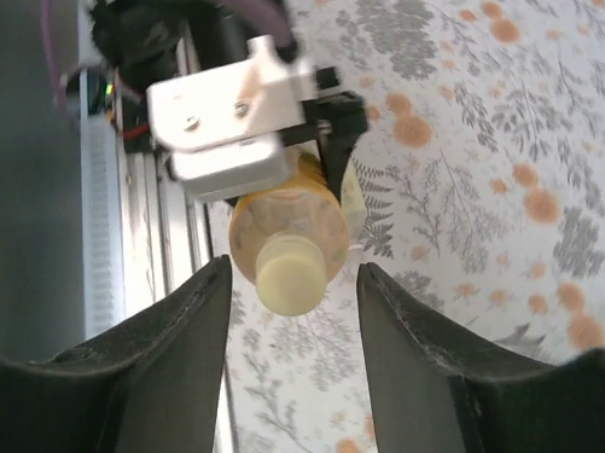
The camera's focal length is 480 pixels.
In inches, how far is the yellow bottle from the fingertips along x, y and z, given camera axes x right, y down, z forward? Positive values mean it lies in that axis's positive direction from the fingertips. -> (-0.1, -0.3, 2.2)
